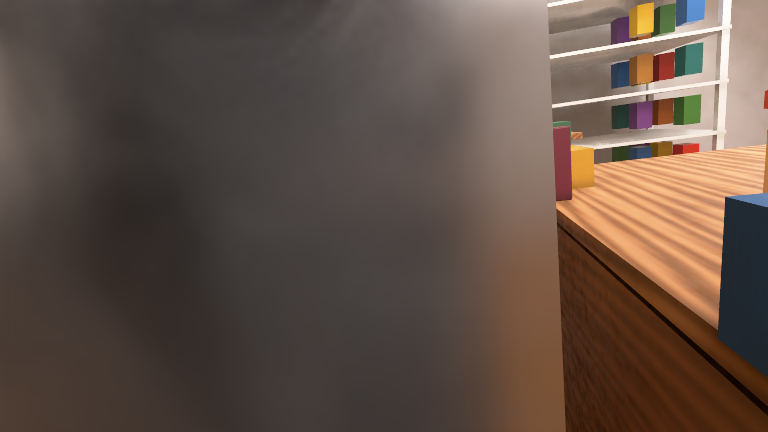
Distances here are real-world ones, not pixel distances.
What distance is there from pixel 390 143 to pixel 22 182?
0.377ft

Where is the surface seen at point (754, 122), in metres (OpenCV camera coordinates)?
(4.636, -1.170, 4.657)

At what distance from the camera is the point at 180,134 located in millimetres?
102

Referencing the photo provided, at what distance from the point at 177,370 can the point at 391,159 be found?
0.10 m

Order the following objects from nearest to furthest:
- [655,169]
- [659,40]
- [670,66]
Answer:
[655,169] < [659,40] < [670,66]

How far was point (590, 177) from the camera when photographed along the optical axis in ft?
4.14

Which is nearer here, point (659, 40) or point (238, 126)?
point (238, 126)

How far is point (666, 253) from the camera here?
651 millimetres

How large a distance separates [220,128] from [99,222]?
51mm

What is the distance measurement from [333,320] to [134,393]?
0.08 m

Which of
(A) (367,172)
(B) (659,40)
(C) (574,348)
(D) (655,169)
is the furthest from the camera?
(B) (659,40)

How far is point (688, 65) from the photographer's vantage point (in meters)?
3.40

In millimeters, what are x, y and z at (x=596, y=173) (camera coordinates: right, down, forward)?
(858, -172, 1504)

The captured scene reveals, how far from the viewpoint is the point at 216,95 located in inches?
3.85

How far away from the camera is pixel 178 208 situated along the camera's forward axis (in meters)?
0.11

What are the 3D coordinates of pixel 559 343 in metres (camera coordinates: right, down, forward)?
(0.046, 0.034, 0.098)

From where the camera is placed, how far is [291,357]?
113 millimetres

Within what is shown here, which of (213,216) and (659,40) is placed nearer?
(213,216)

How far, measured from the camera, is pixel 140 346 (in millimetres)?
122

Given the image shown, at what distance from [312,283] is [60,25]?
97 mm

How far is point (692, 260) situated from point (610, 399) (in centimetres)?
36.0

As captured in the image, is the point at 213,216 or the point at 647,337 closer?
the point at 213,216

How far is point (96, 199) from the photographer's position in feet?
0.37
